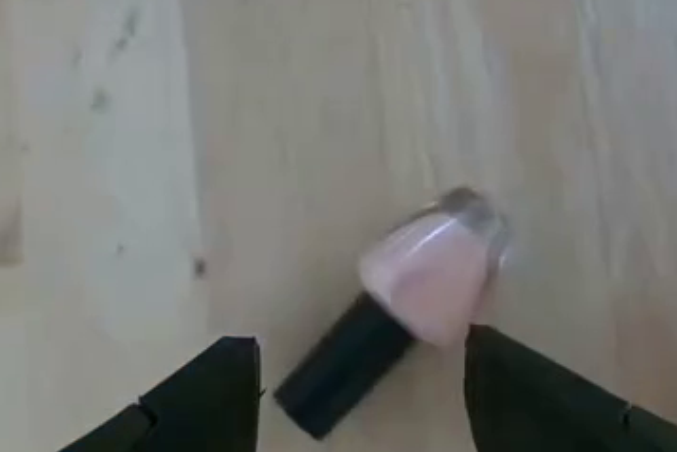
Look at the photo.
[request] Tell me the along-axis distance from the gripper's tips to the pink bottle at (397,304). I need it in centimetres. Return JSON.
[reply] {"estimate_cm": 1.9}
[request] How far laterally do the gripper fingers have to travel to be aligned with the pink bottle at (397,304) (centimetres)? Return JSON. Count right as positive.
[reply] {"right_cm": 0.9}
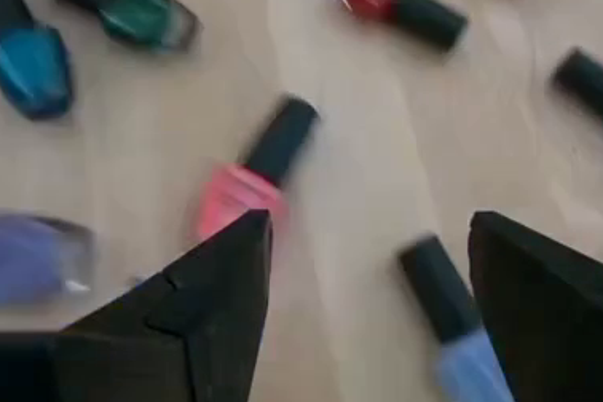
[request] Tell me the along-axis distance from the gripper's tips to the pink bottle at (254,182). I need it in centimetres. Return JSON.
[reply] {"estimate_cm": 4.9}
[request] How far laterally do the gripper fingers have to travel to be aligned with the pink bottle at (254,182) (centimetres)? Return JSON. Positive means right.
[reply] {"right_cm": -3.0}
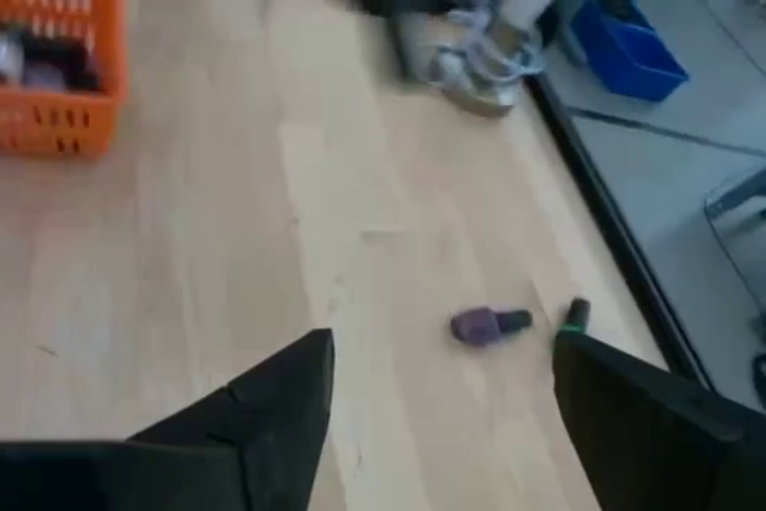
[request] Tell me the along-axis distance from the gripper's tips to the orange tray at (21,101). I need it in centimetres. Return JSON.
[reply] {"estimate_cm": 14.1}
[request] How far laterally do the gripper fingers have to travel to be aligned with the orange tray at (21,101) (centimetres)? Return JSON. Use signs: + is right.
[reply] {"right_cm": -19.1}
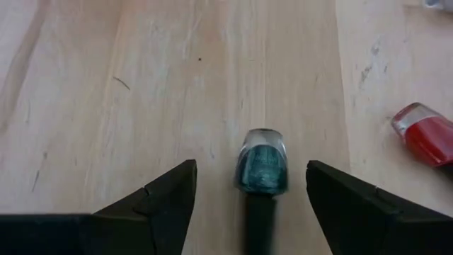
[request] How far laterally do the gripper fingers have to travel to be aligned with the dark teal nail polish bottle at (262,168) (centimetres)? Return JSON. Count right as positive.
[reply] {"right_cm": 0.5}
